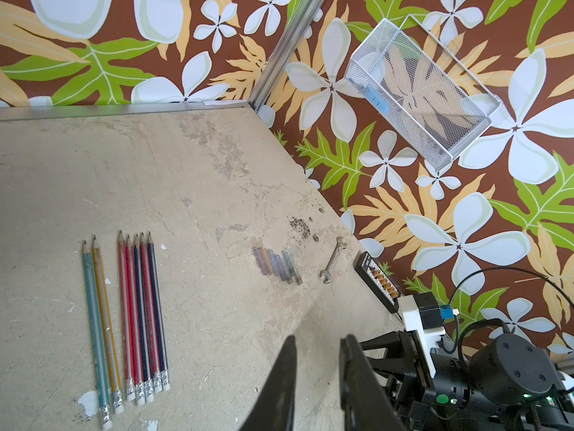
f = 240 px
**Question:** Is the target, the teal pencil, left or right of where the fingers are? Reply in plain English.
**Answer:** Compared with the jaws, the teal pencil is off to the left.

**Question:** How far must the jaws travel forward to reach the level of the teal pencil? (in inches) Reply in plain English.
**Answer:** Depth-wise, along the approach, the teal pencil lies in front of the fingers by 5.7 inches.

